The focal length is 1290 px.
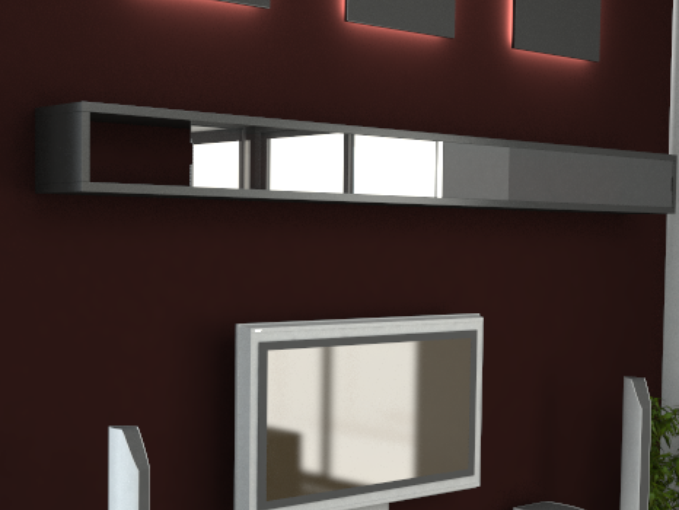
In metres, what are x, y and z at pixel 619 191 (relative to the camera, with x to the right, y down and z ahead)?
(1.37, -0.31, 6.47)

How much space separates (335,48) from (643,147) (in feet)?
7.59

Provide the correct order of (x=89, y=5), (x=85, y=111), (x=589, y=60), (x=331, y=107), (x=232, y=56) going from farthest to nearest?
(x=589, y=60)
(x=331, y=107)
(x=232, y=56)
(x=89, y=5)
(x=85, y=111)

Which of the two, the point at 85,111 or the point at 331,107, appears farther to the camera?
the point at 331,107

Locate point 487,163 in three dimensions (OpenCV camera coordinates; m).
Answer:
(0.65, -0.40, 5.77)

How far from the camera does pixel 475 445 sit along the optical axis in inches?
233

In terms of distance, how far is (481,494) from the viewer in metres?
6.26

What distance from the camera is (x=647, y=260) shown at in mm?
7186

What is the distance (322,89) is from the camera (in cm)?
549

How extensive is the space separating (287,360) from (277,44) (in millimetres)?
1293

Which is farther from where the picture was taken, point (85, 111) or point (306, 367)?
point (306, 367)

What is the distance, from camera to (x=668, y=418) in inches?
262

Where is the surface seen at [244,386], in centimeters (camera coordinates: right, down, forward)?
(-37, 51, 500)

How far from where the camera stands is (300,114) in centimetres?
541

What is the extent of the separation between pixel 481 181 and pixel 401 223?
1.31 feet

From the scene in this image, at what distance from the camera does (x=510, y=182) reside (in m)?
5.88

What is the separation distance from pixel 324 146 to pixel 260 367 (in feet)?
2.96

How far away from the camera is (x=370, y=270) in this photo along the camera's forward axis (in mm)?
5709

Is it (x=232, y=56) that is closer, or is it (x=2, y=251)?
(x=2, y=251)

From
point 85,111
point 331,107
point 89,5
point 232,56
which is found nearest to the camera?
point 85,111

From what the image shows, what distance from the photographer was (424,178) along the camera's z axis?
550 cm

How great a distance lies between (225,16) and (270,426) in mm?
1622

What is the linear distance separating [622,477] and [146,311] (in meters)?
2.78
